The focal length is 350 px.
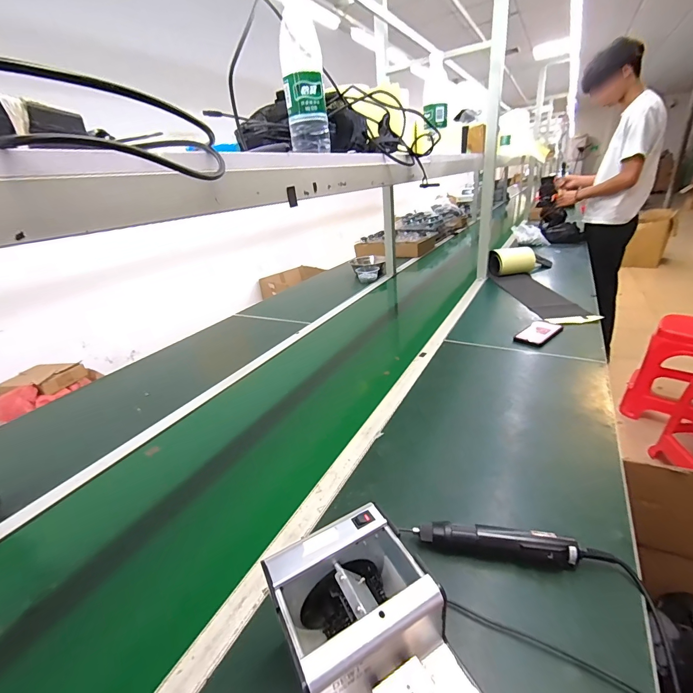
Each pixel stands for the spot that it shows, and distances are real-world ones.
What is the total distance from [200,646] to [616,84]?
2.805m

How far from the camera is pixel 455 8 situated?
1418 millimetres

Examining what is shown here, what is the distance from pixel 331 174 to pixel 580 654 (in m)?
0.666

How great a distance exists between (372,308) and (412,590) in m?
1.488

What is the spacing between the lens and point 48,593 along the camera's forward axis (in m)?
0.661

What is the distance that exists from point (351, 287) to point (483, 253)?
653mm

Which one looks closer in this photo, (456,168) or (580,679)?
(580,679)

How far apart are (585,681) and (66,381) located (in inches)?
79.28

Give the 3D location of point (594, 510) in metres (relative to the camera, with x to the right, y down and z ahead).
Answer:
(0.364, 0.241, 0.521)

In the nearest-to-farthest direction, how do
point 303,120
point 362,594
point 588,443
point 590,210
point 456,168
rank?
point 362,594 → point 303,120 → point 588,443 → point 456,168 → point 590,210

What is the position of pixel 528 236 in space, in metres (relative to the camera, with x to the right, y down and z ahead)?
(1.075, -0.652, 2.095)

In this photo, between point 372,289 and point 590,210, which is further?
point 590,210

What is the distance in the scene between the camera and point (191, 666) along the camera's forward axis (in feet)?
1.267

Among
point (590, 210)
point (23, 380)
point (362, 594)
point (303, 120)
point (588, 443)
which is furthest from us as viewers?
point (590, 210)

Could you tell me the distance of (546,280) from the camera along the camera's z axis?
209.4cm

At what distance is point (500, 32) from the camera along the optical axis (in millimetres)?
1247

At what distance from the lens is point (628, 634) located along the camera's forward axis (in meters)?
0.390

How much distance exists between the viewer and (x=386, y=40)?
1407 mm

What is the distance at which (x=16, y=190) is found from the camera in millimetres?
225

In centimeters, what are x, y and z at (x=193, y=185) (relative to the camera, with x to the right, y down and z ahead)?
(-14.3, -15.0, 33.2)

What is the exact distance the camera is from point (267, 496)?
1035 millimetres

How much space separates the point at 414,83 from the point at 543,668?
71.35 inches
